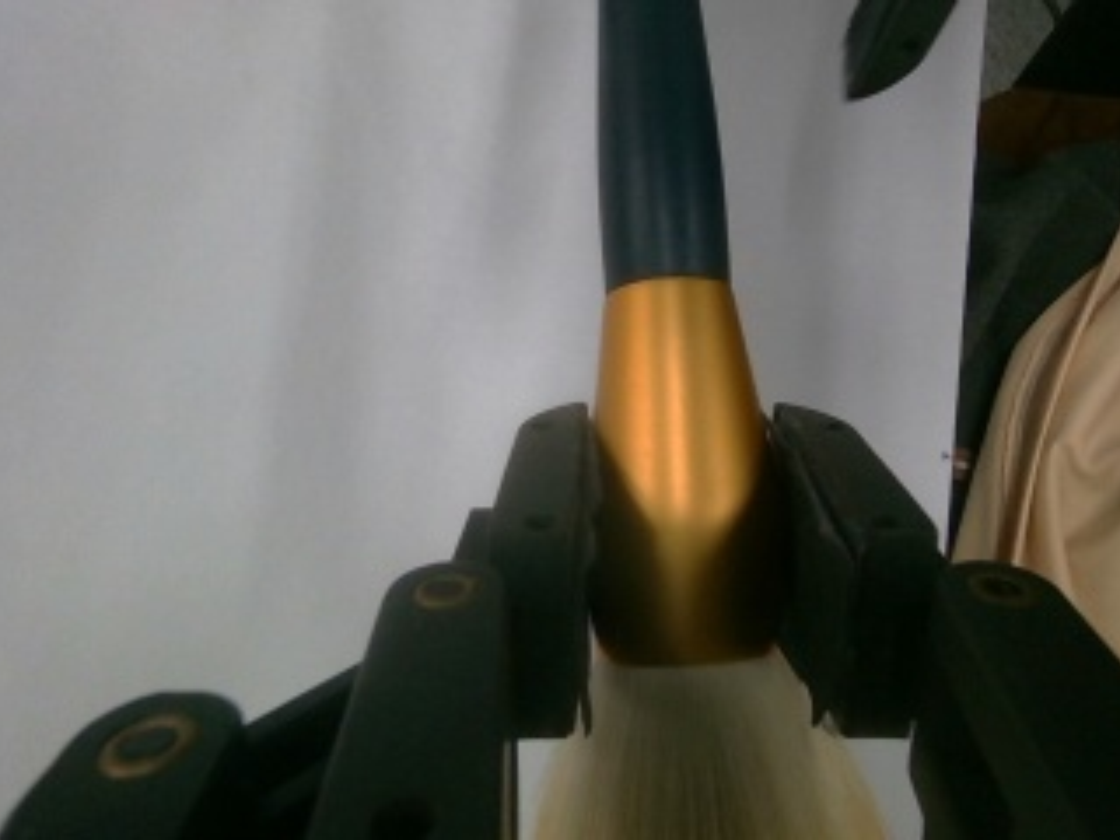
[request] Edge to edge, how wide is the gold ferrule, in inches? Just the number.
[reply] 0.7
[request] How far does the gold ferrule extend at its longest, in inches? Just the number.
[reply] 1.6
